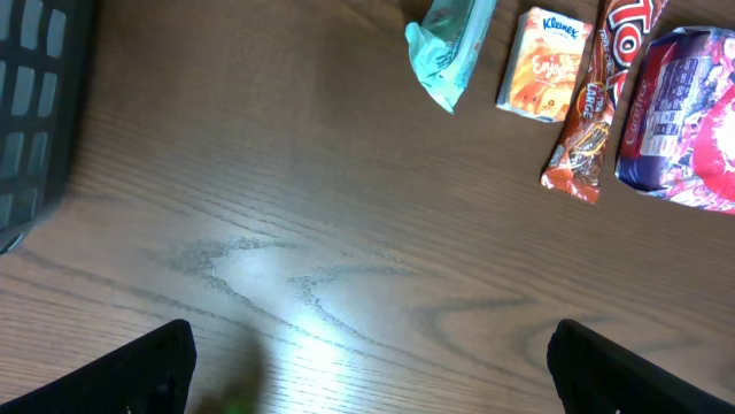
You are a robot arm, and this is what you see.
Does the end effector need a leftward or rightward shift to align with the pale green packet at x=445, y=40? Right, I think.
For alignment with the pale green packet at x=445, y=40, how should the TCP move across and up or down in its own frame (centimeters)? Move 5.2 cm right and 6.2 cm up.
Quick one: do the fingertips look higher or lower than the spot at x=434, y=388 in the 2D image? The fingertips are higher in the 2D image.
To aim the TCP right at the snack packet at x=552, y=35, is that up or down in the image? Camera frame says up.
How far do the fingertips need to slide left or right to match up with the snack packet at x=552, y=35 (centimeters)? 13.5 cm right.
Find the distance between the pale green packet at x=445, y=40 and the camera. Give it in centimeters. Approximately 25.6 cm.
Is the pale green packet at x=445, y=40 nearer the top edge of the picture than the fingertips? Yes.
